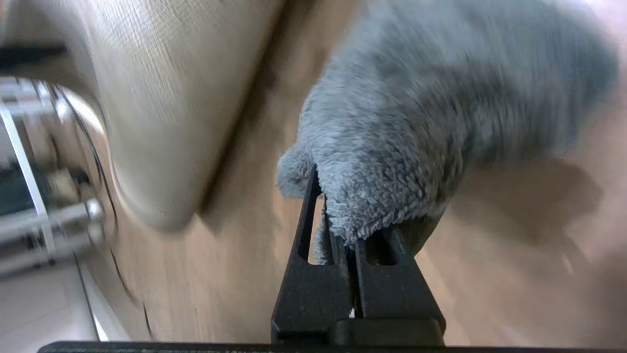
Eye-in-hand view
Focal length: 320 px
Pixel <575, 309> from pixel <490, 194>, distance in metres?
0.095 m
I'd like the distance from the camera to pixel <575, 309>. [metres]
0.215 m
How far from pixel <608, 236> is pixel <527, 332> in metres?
0.099 m
